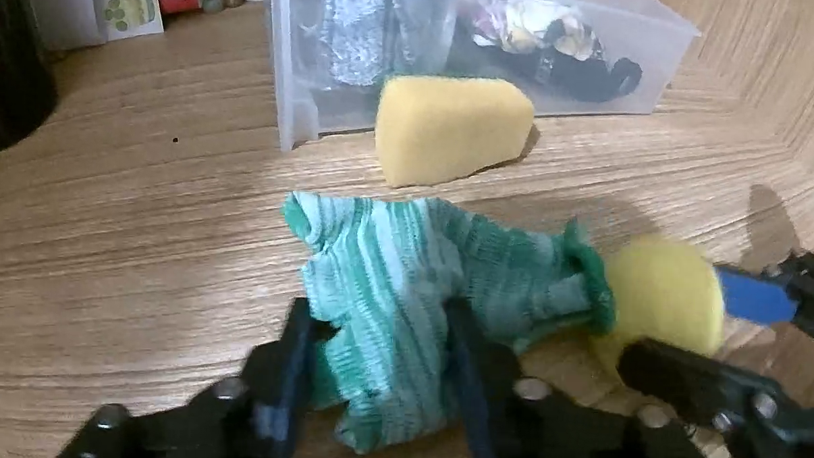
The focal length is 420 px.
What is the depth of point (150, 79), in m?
0.212
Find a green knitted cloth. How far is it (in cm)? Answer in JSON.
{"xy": [383, 268], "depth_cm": 11.3}
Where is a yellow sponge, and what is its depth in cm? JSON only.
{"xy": [440, 130], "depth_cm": 15.5}
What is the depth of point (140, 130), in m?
0.181
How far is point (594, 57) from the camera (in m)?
0.188
